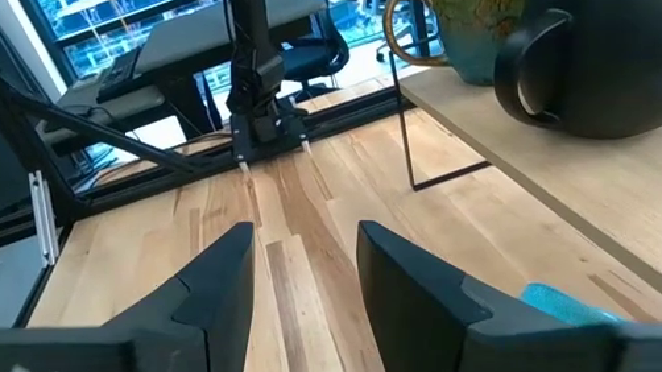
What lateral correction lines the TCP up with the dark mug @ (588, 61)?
right: 17.6 centimetres
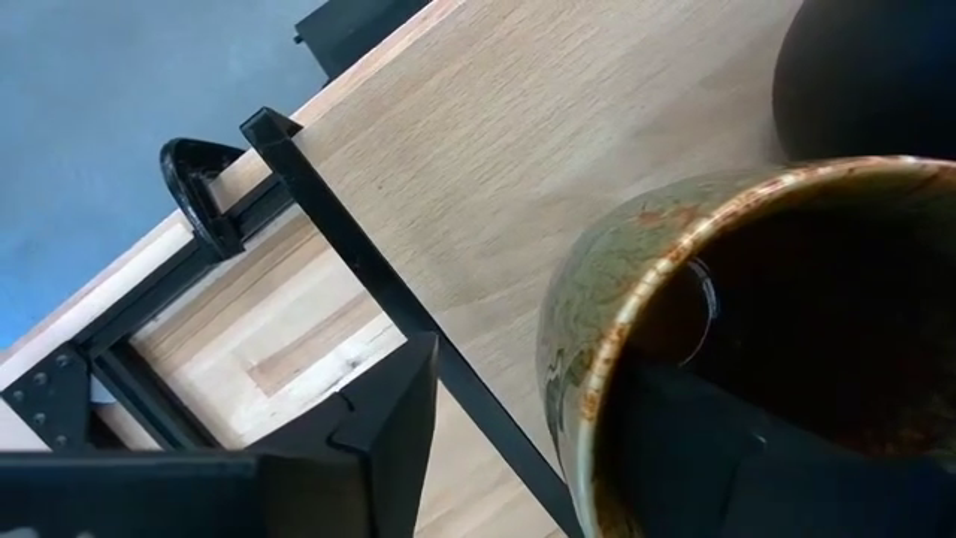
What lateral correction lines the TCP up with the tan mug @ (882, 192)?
right: 5.8 centimetres
